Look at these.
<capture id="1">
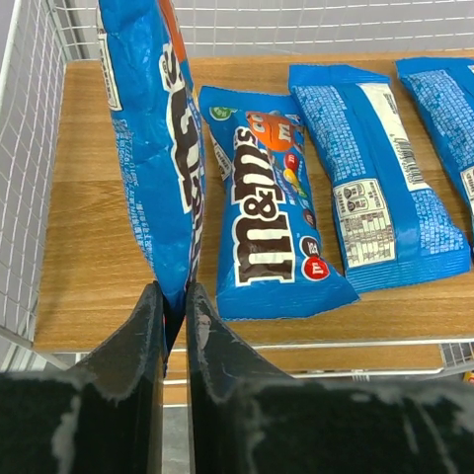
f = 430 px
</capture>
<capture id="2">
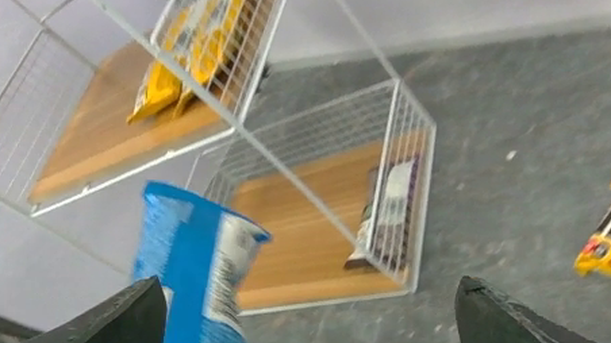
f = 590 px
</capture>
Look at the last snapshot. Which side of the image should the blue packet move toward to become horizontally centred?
right
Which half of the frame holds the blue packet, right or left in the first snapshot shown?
right
